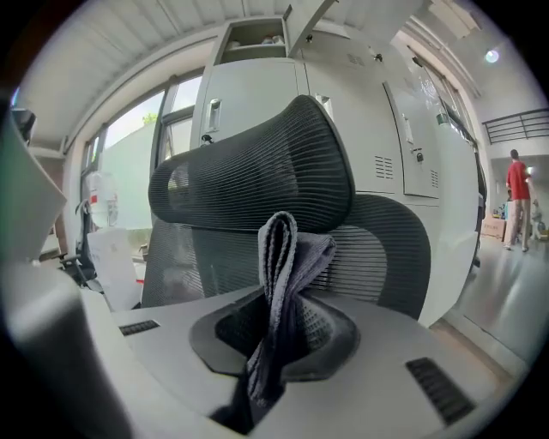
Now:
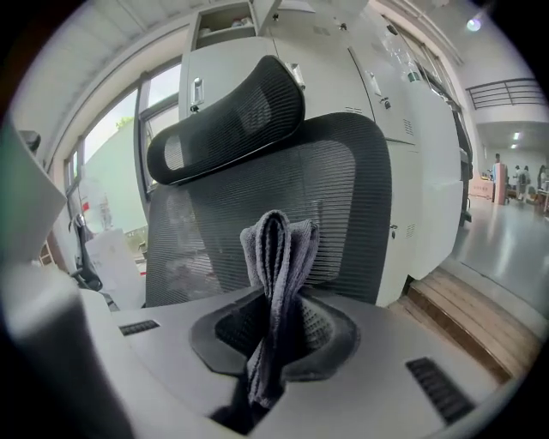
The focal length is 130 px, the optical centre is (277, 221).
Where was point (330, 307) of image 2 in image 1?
on the gripper
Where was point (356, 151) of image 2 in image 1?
[390, 264]
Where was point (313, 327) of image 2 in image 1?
on the gripper
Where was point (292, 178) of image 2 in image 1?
hidden
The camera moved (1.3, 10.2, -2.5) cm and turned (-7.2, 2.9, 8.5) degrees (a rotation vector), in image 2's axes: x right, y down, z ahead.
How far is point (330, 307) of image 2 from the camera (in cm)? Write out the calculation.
In image 1: it moves with the camera, so can't triangulate
Depth by eye ≈ 6.6 cm
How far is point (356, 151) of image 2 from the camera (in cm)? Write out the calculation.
In image 1: (390, 264)
Lens distortion: too large to triangulate
Depth by eye ≈ 13.9 cm
